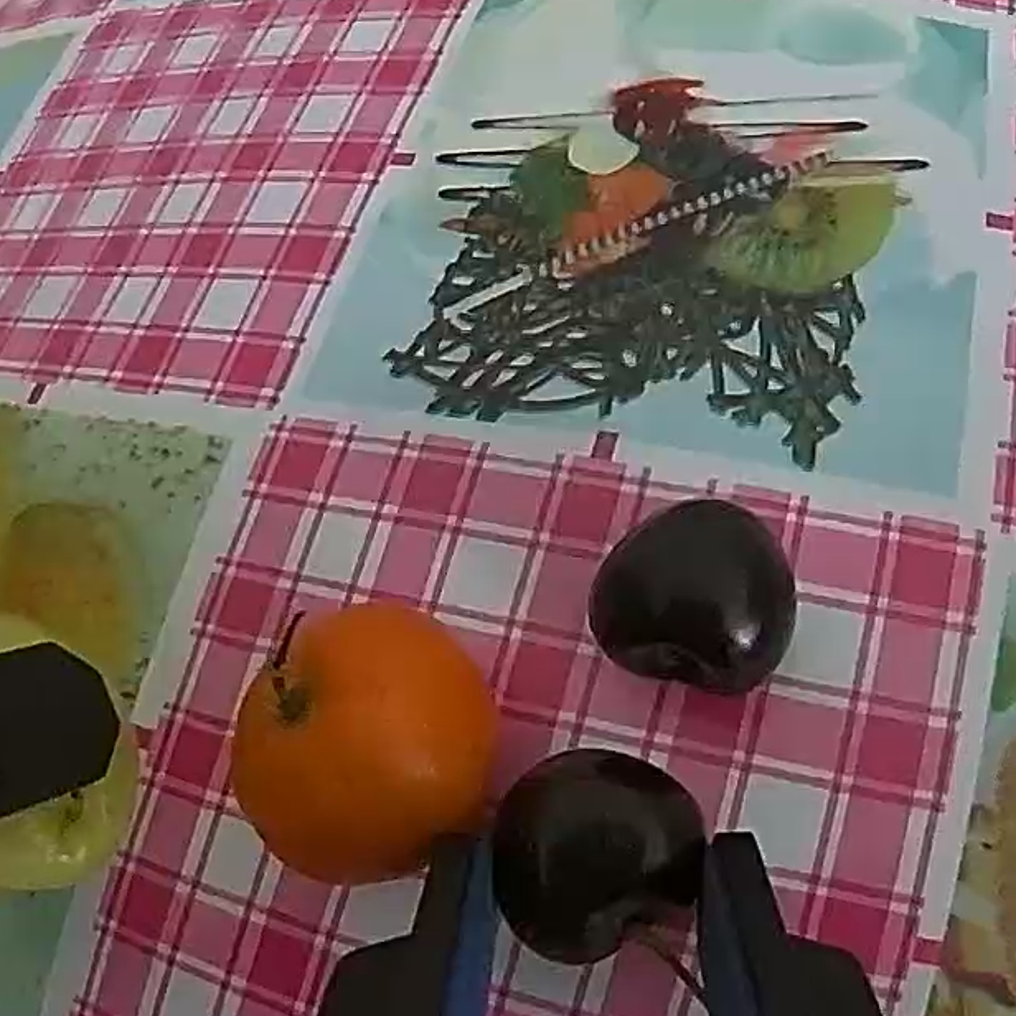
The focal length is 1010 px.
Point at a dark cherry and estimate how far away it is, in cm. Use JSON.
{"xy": [599, 841], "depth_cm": 11.4}
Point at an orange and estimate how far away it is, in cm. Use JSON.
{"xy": [363, 738], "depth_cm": 11.8}
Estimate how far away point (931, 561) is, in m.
0.141
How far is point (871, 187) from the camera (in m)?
0.166
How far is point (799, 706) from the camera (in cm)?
13.8
